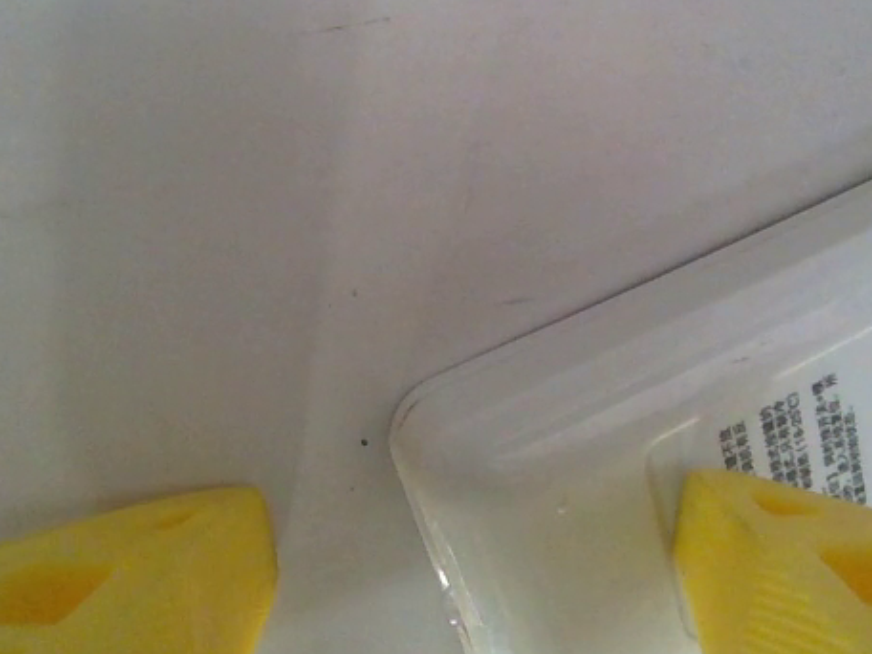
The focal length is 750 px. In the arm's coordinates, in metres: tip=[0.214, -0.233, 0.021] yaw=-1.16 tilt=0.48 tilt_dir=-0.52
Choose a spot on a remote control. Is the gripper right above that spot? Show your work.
Remote control: at (607, 421)
Spot straight below the gripper: (466, 506)
Gap right in the image ≈ 0.011 m
Gap up in the image ≈ 0.014 m
Image right, in the arm's axes = (cos(yaw), sin(yaw)) = (cos(-1.16), sin(-1.16)) = (0.399, -0.917)
Image up, in the arm's axes = (-sin(yaw), cos(yaw)) = (0.917, 0.399)
Move = gap right · image right + gap up · image up = 0.011 · (0.399, -0.917) + 0.014 · (0.917, 0.399) = (0.017, -0.005) m
Target = tip + move = (0.214, -0.233) + (0.017, -0.005) = (0.231, -0.238) m
Length of the move = √(0.017² + (-0.005)²) = 0.018 m
Lined up (within 0.02 m)? 0.018 < 0.02, so yes
